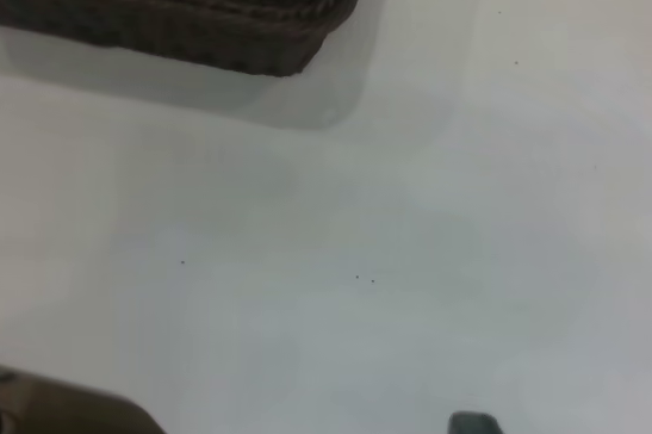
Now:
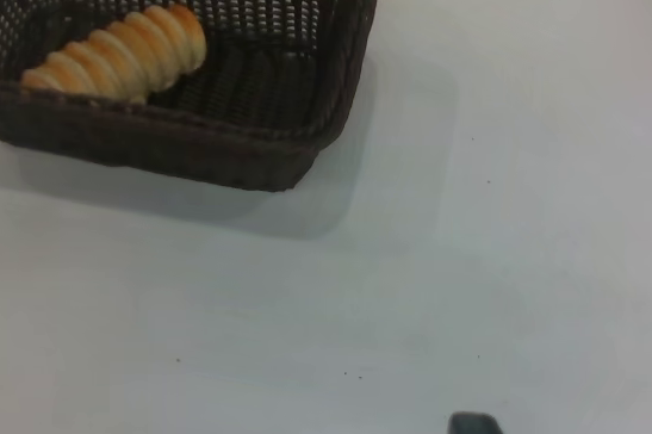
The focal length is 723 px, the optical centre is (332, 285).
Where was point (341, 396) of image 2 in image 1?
[352, 298]
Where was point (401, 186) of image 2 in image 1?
[418, 68]
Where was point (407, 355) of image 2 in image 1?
[420, 256]
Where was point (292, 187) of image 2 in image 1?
[300, 71]
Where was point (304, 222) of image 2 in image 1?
[313, 110]
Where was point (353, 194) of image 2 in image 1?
[366, 78]
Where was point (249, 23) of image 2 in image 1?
out of view
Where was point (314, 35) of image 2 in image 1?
out of view
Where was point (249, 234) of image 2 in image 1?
[254, 123]
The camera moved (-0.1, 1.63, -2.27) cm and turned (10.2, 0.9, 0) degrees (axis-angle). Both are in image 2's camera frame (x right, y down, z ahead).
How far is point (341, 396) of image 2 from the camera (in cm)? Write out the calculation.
Same point in image 1: (352, 298)
Lens distortion: small
Corrected for the turn = (352, 298) rotated by (-10.2, -0.9, 0) degrees = (341, 429)
Shift in y = 429 - 396 = 33 px
Pixels from centre = 429 - 285 = 144 px
Depth = (focal length · move down - pixels from centre · move ahead) / shift = (723 · 1.63 - 144 · (-2.27)) / 33 = (1178.49 - (-326.88)) / 33 = 1505.37 / 33 = 45.6 cm
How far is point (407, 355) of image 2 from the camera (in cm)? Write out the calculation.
Same point in image 1: (420, 256)
Lens distortion: small
Corrected for the turn = (420, 256) rotated by (-10.2, -0.9, 0) degrees = (409, 385)
Shift in y = 385 - 355 = 30 px
Pixels from centre = 385 - 285 = 100 px
Depth = (focal length · move down - pixels from centre · move ahead) / shift = (723 · 1.63 - 100 · (-2.27)) / 30 = (1178.49 - (-227)) / 30 = 1405.49 / 30 = 46.8 cm
